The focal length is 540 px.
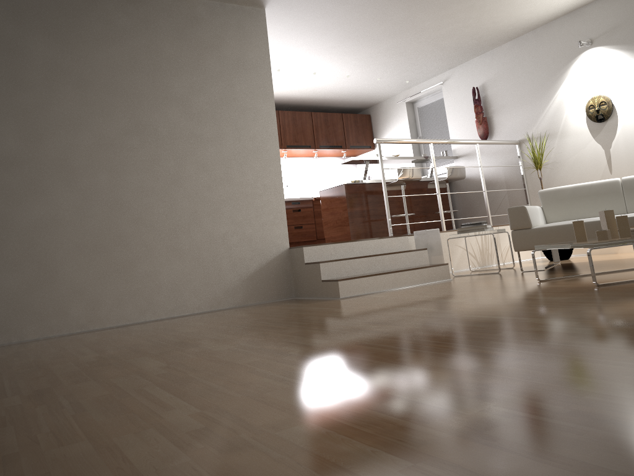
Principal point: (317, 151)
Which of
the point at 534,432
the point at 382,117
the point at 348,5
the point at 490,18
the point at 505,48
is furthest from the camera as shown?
the point at 382,117

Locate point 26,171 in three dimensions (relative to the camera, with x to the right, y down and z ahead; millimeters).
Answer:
(-2136, 149, 3993)

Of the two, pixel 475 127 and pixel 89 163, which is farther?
pixel 475 127

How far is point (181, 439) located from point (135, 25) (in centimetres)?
406

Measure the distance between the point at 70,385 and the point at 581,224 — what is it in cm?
310

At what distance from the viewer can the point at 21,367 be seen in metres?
2.60

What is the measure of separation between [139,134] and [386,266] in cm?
243

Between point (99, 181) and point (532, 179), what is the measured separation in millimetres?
5116

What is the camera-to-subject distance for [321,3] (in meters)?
5.41

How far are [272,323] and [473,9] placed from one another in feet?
14.1

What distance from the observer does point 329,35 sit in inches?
245

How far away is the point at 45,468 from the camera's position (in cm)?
113

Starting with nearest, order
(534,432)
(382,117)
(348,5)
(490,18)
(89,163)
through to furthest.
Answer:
(534,432) < (89,163) < (348,5) < (490,18) < (382,117)

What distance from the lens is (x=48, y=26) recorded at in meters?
4.30

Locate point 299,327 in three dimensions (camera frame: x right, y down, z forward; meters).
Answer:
(-0.09, 0.93, 2.87)

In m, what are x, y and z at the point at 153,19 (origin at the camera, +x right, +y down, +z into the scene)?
(-1.44, -1.15, 4.76)

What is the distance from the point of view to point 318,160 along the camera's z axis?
9646 mm

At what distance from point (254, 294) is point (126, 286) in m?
1.08

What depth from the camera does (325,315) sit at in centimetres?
326

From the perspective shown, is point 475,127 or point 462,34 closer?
point 462,34

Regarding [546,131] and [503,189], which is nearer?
[546,131]

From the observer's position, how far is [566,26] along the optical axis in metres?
6.43

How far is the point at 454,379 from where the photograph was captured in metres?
1.47
